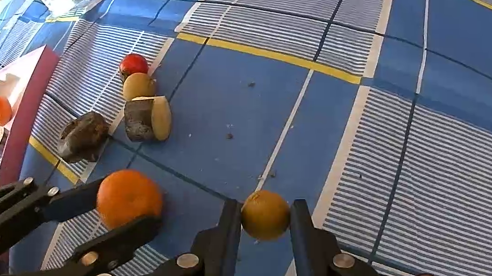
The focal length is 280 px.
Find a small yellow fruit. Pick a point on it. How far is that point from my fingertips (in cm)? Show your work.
Where the fingertips would meet: pixel (266, 209), depth ≈ 12.9 cm
Small yellow fruit: pixel (266, 214), depth ≈ 11.9 cm
Forward = object depth − fingertip depth = 11.9 − 12.9 = -1.0 cm
Right of the fingertips ≈ 0.0 cm
Down from the fingertips ≈ -0.1 cm
Total distance = √(forward² + right² + down²) = √((-1.0)² + 0.0² + (-0.1)²) = 1.0 cm
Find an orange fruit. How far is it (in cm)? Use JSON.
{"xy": [128, 196], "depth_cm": 14.1}
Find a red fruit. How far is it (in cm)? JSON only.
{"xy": [133, 62], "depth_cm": 20.6}
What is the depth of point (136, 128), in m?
0.168
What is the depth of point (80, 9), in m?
0.298
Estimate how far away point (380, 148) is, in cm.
16.1
